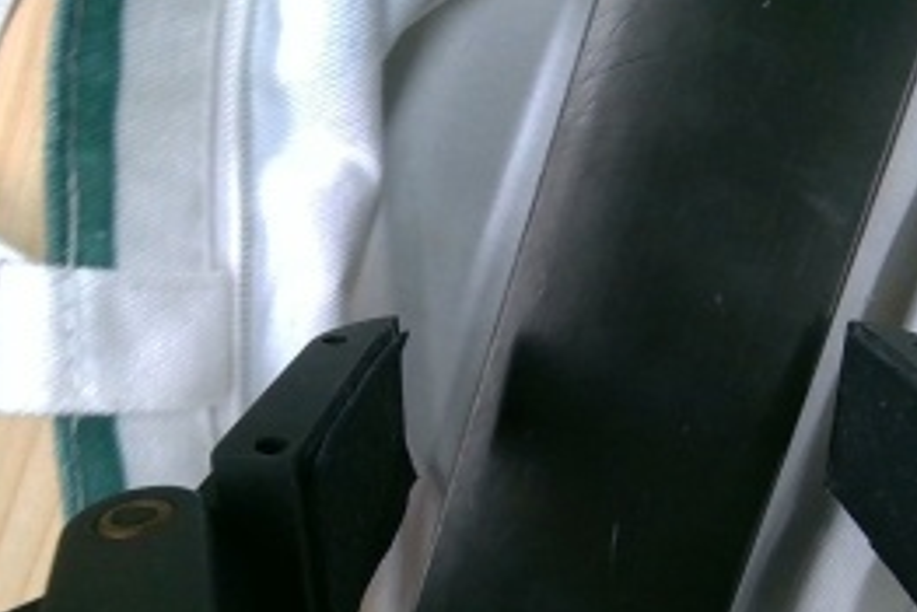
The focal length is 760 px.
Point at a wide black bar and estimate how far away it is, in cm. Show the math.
Location: (754, 50)
Edge pixels: (517, 272), (809, 369)
Apparent span = √((809 − 517)² + (369 − 272)²) = 308 px
Physical span ≈ 4.6 cm
Depth = focal length × physical span ÷ apparent span = 760 × 4.6 ÷ 308 = 11.4 cm
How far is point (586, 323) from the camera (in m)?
0.117
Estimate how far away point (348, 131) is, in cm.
14.4
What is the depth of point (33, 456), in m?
0.217
